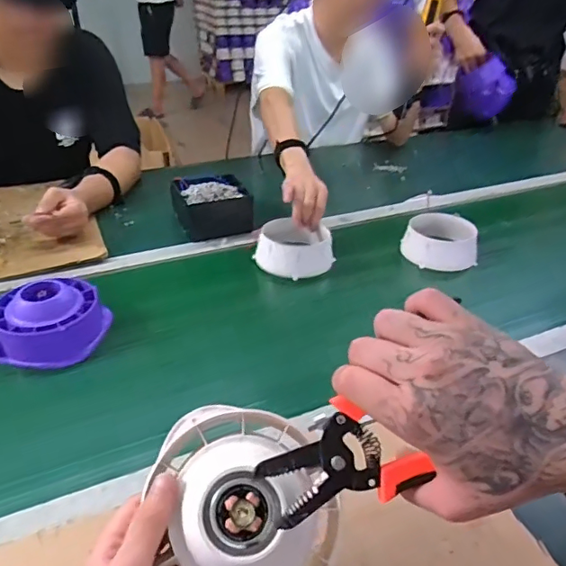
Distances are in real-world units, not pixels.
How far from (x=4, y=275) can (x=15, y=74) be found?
0.443 metres

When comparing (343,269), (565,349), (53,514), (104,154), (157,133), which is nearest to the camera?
(53,514)

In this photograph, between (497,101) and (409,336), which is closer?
(409,336)

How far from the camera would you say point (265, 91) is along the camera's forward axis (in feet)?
3.589

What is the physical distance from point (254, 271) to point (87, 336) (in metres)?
0.286

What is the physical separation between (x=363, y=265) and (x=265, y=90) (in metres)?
0.463

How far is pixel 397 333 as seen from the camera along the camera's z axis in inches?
12.02

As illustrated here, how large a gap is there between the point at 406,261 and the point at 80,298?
524mm

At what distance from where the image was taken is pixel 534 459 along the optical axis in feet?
0.862

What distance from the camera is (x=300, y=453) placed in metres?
0.308

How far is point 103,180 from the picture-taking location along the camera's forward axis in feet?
3.210

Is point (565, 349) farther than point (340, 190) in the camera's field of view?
No

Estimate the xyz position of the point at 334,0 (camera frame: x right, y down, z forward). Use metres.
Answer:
(0.117, -0.647, 1.181)

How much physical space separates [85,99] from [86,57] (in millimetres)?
81

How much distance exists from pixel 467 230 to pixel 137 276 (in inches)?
21.65

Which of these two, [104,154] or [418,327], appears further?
[104,154]

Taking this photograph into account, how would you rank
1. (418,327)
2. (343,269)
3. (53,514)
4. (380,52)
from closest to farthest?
(418,327) → (53,514) → (343,269) → (380,52)

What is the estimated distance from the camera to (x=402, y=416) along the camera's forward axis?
274 millimetres

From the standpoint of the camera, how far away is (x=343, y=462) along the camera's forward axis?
0.993 feet

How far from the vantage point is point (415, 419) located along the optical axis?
0.892ft

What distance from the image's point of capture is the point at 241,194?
91.1 cm

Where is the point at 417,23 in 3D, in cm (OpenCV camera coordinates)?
(35.2, -67.5, 134.4)

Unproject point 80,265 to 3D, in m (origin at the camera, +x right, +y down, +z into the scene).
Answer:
(-0.323, -0.027, 0.820)
